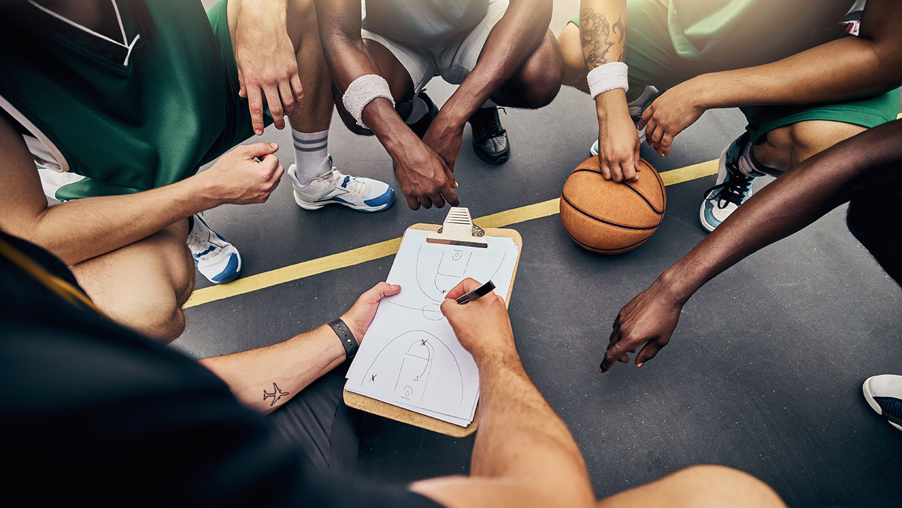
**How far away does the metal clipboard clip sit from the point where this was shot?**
Approximately 95.1 cm.

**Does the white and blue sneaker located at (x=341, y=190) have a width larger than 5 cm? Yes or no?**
Yes.

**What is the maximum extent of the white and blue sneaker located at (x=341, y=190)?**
Approximately 27.6 cm.

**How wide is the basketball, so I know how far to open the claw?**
Approximately 22.9 cm.

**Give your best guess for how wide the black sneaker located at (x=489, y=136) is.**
Approximately 10.0 cm.

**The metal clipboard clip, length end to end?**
Approximately 11.2 cm.

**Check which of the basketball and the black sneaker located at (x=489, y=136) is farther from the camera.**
The black sneaker.

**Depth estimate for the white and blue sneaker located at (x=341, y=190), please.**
Approximately 131.7 cm.

